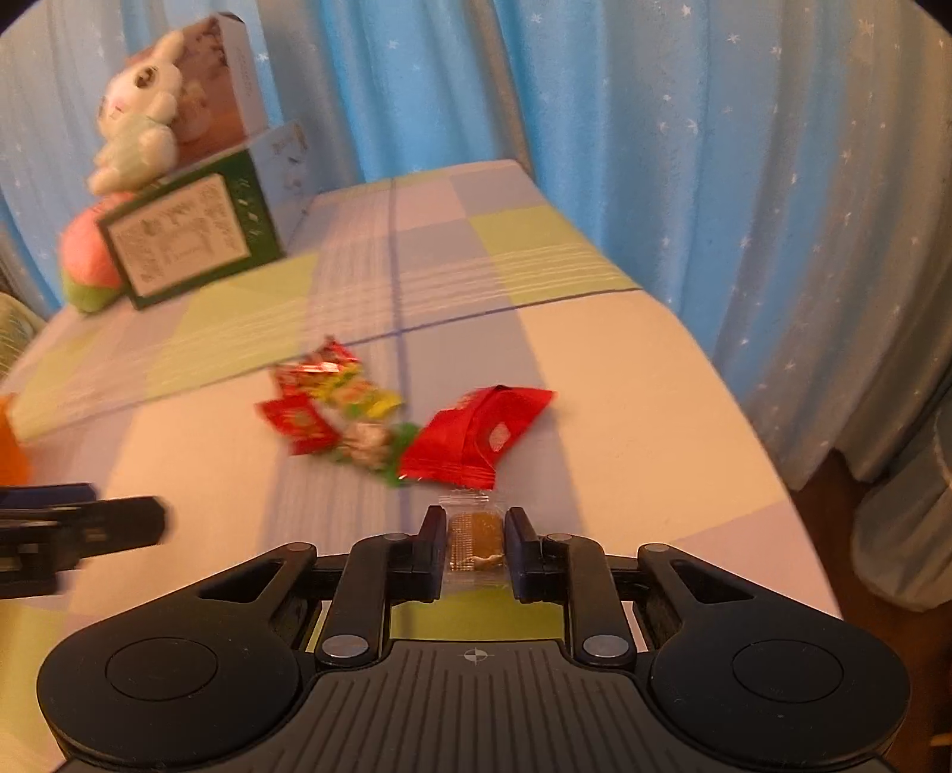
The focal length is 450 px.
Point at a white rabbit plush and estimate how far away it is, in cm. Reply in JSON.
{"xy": [147, 132], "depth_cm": 29.6}
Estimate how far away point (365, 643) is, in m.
0.06
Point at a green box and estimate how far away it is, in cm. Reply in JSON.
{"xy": [226, 216], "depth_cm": 35.9}
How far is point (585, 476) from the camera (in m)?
0.19
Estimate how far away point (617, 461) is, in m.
0.20
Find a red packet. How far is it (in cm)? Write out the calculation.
Position in the image: (457, 449)
Edges: (441, 411), (504, 453)
Apparent span = √((504 - 441)² + (453 - 411)²) = 76 px
True span ≈ 3.4 cm
Depth = focal length · true span / apparent span = 450 · 3.4 / 76 = 20.1 cm
